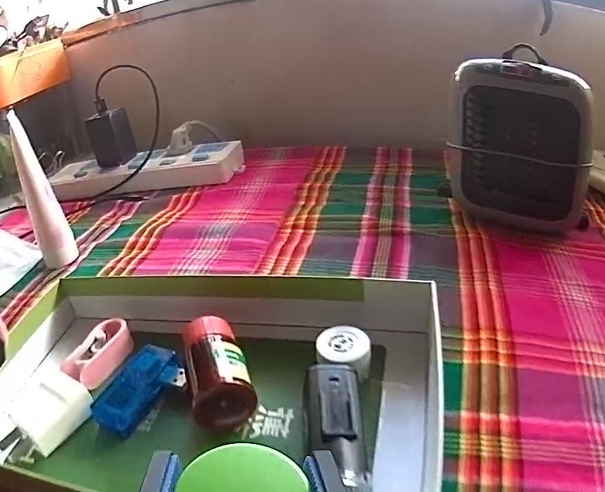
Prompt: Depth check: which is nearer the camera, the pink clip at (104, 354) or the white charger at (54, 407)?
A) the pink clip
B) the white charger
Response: B

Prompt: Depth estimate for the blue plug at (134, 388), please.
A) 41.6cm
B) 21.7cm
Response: B

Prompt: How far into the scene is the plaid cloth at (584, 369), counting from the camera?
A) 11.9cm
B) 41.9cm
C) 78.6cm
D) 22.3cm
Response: D

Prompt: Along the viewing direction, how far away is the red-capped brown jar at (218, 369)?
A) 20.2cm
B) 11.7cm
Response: A

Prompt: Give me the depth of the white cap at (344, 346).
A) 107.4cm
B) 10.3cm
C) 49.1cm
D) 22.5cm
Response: D

